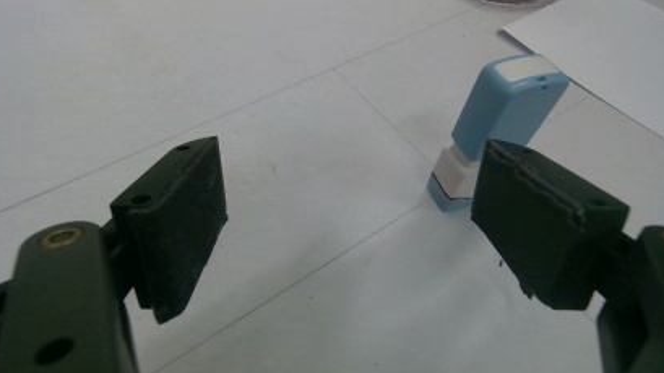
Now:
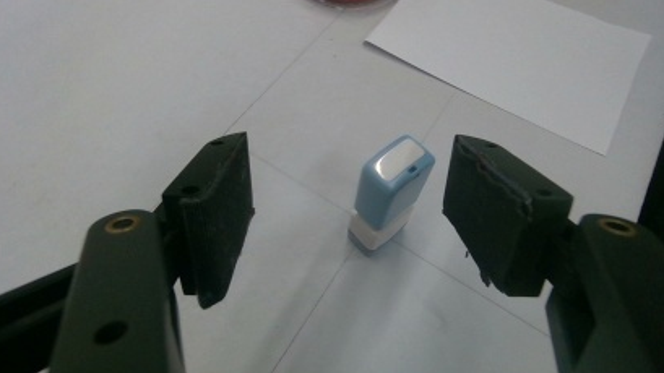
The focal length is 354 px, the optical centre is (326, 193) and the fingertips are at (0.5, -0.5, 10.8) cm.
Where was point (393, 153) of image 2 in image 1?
[518, 62]
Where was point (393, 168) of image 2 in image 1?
[518, 72]
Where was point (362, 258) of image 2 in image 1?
[436, 212]
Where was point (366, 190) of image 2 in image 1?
[476, 97]
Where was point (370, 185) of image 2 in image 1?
[486, 84]
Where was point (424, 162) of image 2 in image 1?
[556, 79]
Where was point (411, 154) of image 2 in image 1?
[540, 68]
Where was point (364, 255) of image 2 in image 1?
[439, 208]
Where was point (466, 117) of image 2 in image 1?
[595, 122]
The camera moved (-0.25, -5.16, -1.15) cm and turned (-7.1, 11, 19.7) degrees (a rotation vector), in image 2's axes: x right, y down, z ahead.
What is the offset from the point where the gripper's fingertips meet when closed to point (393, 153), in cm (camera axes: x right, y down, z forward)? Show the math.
In image 1: (518, 62)
Lens distortion: small
Without the rotation = (518, 62) rotated by (7.1, -11, -19.7) degrees = (387, -25)
Disparity in y = -25 − 153 = -178 px
Pixels from centre = -25 − 193 = -218 px
Depth = (focal length × move down − pixels from centre × move ahead) / disparity = (354 × (-5.16) − (-218) × (-1.15)) / (-178) = (-1826.64 − 250.7) / (-178) = -2077.34 / (-178) = 11.7 cm
Right of the camera = (x − centre x) × depth / focal length = (393 − 326) × 11.7 / 354 = 2.2 cm
Down from the camera = (y − centre y) × depth / focal length = (153 − 193) × 11.7 / 354 = -1.3 cm
From the fingertips = (right, down, depth) − fingertips = (2.2, -1.3, 11.7) − (0.5, -0.5, 10.8) = (1.7, -0.8, 0.9) cm
Between the fingers? maybe
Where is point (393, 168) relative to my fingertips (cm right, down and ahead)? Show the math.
In image 1: (518, 72)
Lens distortion: small
Without the rotation = (518, 72) rotated by (7.1, -11, -19.7) degrees = (390, -15)
Disparity in y = -15 − 168 = -183 px
Pixels from centre = -15 − 193 = -208 px
Depth = (focal length × move down − pixels from centre × move ahead) / disparity = (354 × (-5.16) − (-208) × (-1.15)) / (-183) = (-1826.64 − 239.2) / (-183) = -2065.84 / (-183) = 11.3 cm
Right of the camera = (x − centre x) × depth / focal length = (393 − 326) × 11.3 / 354 = 2.1 cm
Down from the camera = (y − centre y) × depth / focal length = (168 − 193) × 11.3 / 354 = -0.8 cm
From the fingertips = (right, down, depth) − fingertips = (2.1, -0.8, 11.3) − (0.5, -0.5, 10.8) = (1.6, -0.3, 0.5) cm
Between the fingers? maybe
